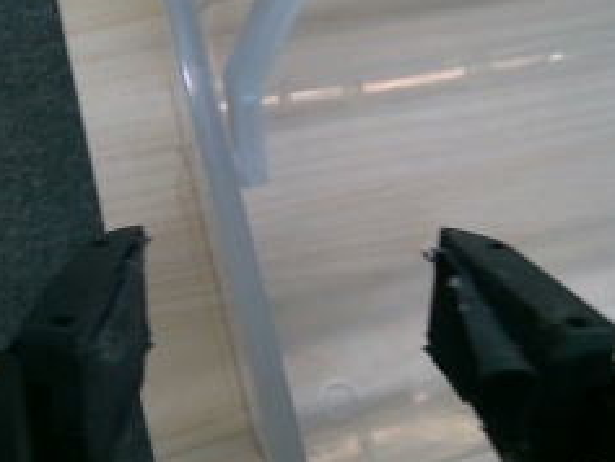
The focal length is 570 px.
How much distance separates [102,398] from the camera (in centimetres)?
7.3

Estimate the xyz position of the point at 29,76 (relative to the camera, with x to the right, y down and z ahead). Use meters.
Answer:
(-0.415, -0.232, 0.804)

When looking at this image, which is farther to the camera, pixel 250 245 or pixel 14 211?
pixel 14 211

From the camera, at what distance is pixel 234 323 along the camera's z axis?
183 mm

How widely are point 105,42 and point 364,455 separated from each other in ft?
0.547

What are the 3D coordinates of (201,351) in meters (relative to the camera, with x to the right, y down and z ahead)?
(-0.035, 0.039, 0.179)

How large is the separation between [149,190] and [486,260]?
0.411 ft

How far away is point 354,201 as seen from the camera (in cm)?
20.0

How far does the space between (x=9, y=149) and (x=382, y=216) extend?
74.4 centimetres

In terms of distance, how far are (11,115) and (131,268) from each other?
82.6 centimetres

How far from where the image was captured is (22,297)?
73.9cm

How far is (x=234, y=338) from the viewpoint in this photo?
7.16 inches

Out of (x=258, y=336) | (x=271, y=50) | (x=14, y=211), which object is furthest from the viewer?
(x=14, y=211)

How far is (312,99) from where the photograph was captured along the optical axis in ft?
0.671

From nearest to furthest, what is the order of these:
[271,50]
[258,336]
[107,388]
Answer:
1. [107,388]
2. [258,336]
3. [271,50]

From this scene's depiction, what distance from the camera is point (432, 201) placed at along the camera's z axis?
0.206 meters

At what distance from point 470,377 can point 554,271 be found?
14.1cm

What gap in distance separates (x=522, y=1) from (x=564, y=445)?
0.658 feet

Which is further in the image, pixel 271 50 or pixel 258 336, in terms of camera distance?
pixel 271 50

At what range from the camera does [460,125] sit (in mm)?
215

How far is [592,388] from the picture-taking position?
0.077 metres

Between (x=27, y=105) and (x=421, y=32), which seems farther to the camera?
(x=27, y=105)

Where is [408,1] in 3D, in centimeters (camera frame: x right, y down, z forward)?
(3.8, -8.7, 22.1)
